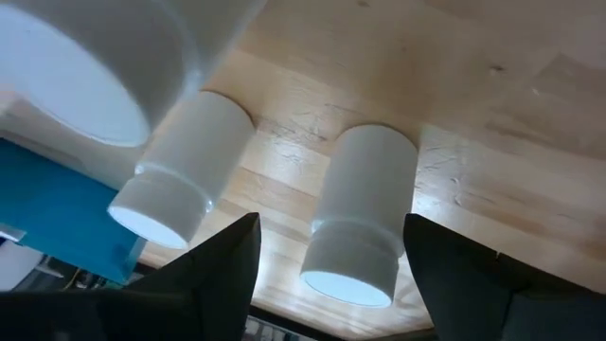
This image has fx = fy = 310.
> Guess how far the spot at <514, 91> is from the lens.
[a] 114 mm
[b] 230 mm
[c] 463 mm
a
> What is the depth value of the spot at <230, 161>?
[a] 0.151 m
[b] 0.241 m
a
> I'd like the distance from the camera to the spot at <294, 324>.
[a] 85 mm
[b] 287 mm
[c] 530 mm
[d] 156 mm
c
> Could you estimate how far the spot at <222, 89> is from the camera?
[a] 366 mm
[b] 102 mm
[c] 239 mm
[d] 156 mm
d
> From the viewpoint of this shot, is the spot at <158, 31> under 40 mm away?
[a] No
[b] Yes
a
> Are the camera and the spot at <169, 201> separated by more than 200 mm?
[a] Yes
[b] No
b
